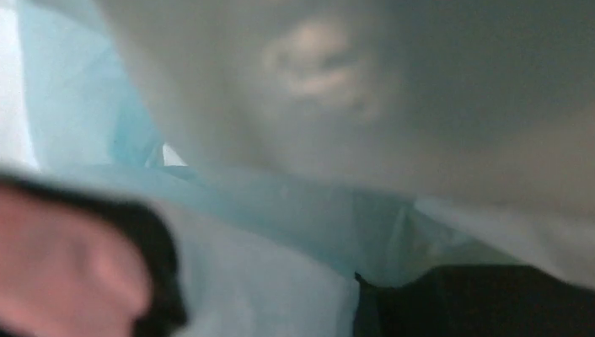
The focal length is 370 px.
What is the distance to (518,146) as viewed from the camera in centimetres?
12.9

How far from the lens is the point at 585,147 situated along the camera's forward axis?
0.123 meters

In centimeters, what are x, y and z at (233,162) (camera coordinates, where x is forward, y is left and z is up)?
(15.8, 2.8, 0.3)

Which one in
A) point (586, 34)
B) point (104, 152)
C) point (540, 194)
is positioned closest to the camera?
point (586, 34)

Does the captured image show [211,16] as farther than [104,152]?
No

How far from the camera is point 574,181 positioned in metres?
0.128

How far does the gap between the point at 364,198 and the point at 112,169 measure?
117 millimetres

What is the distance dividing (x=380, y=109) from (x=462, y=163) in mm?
36

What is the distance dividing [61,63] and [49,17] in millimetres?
19

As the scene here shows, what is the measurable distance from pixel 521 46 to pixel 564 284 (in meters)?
0.109

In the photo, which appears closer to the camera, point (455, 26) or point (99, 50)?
point (455, 26)

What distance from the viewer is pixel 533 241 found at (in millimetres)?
140

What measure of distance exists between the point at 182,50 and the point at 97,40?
37 millimetres

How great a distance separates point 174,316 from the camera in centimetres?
6.5

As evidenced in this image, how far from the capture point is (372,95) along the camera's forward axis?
0.138 m

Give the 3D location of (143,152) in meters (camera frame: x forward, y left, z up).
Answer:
(0.164, 0.070, 0.008)

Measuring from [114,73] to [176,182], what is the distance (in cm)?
5.4

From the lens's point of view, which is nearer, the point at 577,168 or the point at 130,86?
the point at 577,168

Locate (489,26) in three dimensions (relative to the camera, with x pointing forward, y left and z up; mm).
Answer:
(118, -62, 46)

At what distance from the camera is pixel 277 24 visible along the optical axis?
137 mm

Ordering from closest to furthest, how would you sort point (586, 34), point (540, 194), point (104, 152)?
point (586, 34), point (540, 194), point (104, 152)

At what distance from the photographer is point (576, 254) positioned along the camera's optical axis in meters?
0.138

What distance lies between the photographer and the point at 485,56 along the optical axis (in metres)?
0.122
